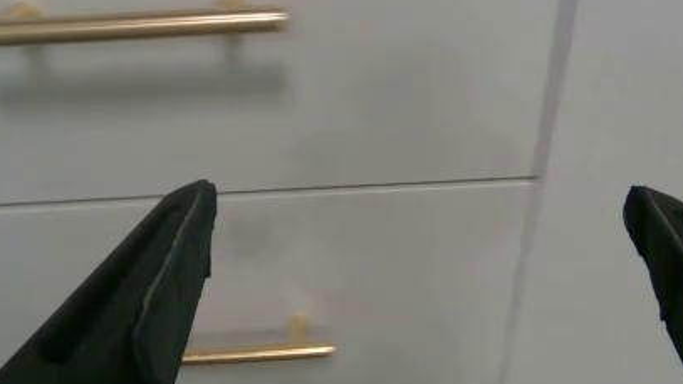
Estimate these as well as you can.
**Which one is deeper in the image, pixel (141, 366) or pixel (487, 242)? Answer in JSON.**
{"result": "pixel (487, 242)"}

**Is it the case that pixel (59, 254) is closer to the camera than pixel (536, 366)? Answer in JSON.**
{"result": true}

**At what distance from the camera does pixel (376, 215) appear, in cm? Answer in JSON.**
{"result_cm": 33.0}

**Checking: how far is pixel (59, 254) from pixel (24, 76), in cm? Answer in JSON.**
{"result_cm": 12.3}

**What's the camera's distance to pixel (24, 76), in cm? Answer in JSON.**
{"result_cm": 26.5}

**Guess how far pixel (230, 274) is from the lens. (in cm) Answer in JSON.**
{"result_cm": 35.9}

